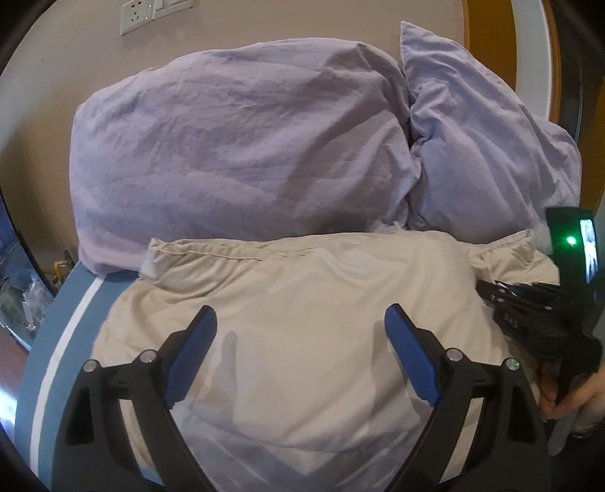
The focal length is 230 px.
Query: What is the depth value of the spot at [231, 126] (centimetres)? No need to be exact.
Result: 23cm
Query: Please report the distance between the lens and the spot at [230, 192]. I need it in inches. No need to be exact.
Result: 10in
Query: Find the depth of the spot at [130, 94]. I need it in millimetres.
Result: 206mm
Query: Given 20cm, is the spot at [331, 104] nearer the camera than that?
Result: no
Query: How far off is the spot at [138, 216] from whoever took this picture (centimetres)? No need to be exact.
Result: 26cm
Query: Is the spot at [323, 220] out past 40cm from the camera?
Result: no
